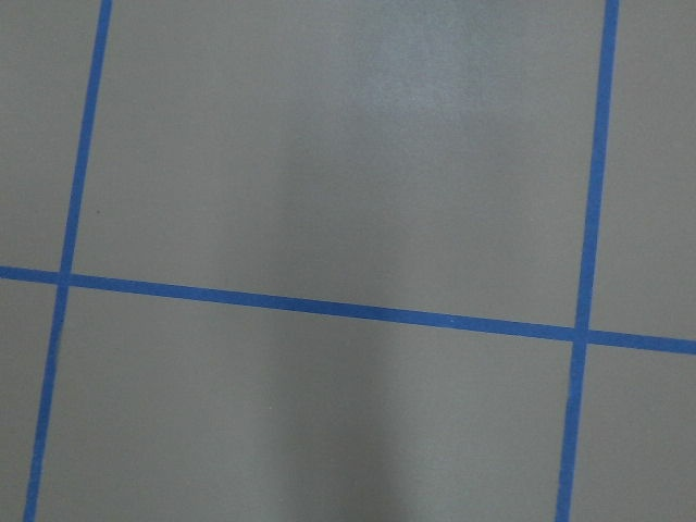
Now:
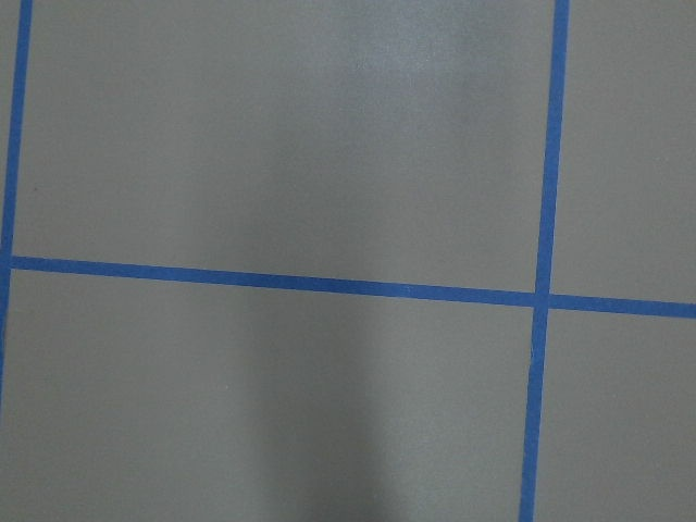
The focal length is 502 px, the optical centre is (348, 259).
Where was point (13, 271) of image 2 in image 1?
[70, 288]
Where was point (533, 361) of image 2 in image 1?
[571, 394]
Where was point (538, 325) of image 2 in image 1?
[577, 360]
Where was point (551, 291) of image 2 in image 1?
[591, 327]
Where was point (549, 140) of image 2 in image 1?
[591, 182]
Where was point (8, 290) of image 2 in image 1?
[64, 306]
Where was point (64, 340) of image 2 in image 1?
[116, 356]
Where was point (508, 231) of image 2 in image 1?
[549, 267]
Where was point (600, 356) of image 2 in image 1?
[637, 392]
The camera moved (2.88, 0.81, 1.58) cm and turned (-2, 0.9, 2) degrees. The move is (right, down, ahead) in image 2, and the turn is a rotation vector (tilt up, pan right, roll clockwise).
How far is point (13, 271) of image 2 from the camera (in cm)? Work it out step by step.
In image 1: (70, 288)
Lens distortion: small
With the camera's turn undone = (70, 288) rotated by (2, -0.9, -2) degrees = (61, 281)
Shift in x = 61 - 13 = 48 px
Pixels from centre = 61 - 348 = -287 px
Depth = (focal length · move right - pixels from centre · move ahead) / shift = (502 · 2.88 - (-287) · 1.58) / 48 = (1445.76 - (-453.46)) / 48 = 1899.22 / 48 = 39.6 cm
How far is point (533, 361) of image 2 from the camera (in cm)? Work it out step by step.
In image 1: (571, 394)
Lens distortion: small
With the camera's turn undone = (571, 394) rotated by (2, -0.9, -2) degrees = (564, 367)
Shift in x = 564 - 533 = 31 px
Pixels from centre = 564 - 348 = 216 px
Depth = (focal length · move right - pixels from centre · move ahead) / shift = (502 · 2.88 - 216 · 1.58) / 31 = (1445.76 - 341.28) / 31 = 1104.48 / 31 = 35.6 cm
